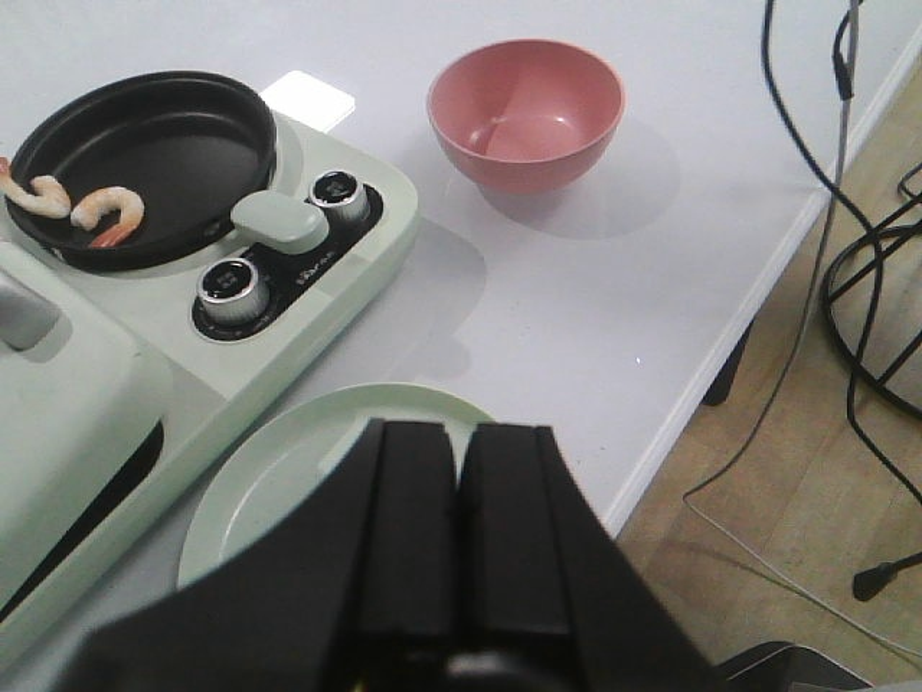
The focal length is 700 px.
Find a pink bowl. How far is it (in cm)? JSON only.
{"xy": [526, 111], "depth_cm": 54.6}
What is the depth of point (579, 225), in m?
0.494
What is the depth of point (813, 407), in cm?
127.3
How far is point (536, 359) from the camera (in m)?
0.429
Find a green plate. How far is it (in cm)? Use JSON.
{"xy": [280, 464], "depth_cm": 38.9}
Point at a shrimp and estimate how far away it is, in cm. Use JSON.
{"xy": [52, 202], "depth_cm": 43.8}
